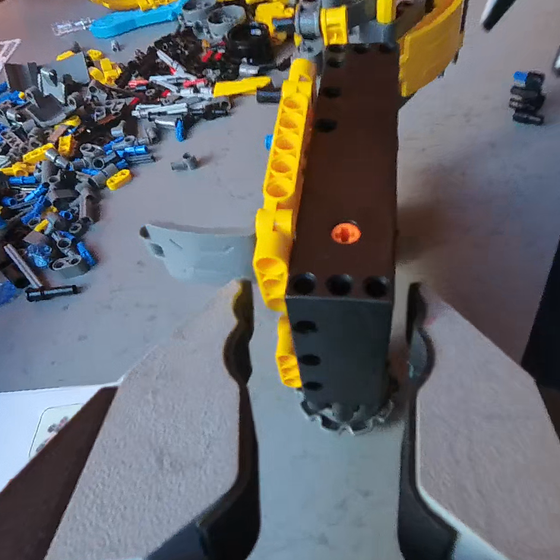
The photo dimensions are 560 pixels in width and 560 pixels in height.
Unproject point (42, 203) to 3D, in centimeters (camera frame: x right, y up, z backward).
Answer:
(-13.6, 4.2, -30.3)

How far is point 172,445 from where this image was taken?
0.080m

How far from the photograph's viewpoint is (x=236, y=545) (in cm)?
7.0

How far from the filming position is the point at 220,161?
0.307m

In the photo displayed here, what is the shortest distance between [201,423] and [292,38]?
0.368m

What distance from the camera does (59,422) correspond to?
0.209 meters

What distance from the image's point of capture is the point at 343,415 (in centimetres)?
16.0

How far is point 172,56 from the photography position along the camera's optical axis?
1.290ft

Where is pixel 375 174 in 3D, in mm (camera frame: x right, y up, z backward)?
(26, 27, -130)

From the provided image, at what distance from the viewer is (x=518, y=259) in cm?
21.0

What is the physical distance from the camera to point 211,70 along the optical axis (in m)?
0.375

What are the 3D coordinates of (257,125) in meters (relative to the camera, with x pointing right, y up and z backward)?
(-0.012, 0.097, -0.324)

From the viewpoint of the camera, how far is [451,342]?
10.0 cm
